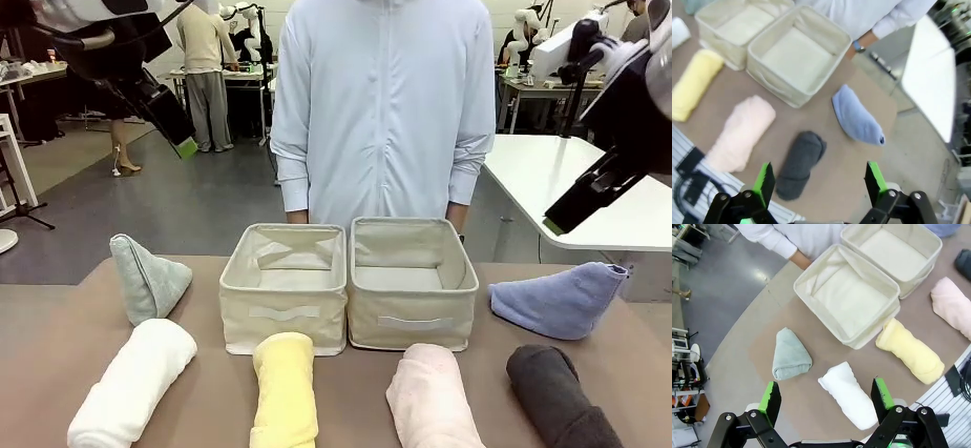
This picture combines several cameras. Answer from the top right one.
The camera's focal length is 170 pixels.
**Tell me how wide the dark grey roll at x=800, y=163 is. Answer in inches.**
About 3.2 in, judging by the image.

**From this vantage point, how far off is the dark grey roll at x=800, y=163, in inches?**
Close to 17.2 in.

